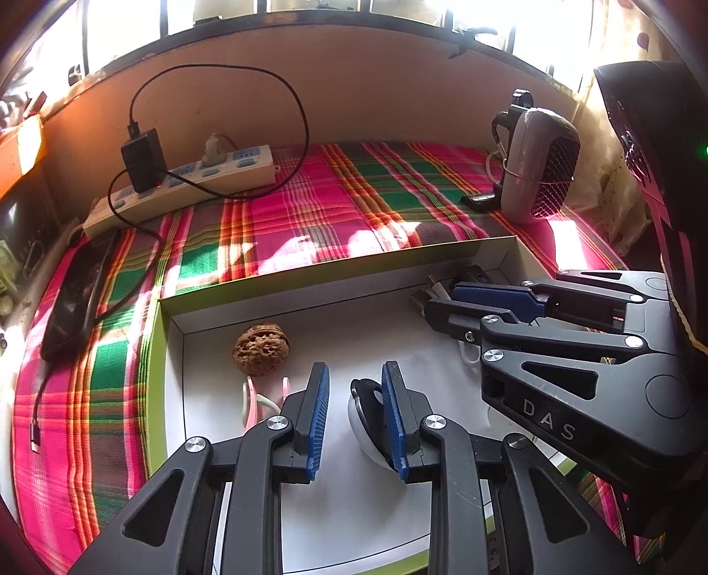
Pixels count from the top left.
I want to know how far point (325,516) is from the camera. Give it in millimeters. About 94 millimeters from the camera.
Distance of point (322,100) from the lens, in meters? 0.308 meters, roughly.
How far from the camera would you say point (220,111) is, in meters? That's 0.272 meters.
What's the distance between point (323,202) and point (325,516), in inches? That's roughly 9.7 inches.
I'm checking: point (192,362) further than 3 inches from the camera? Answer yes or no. Yes.
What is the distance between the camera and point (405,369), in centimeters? Depth: 14.3 centimeters.
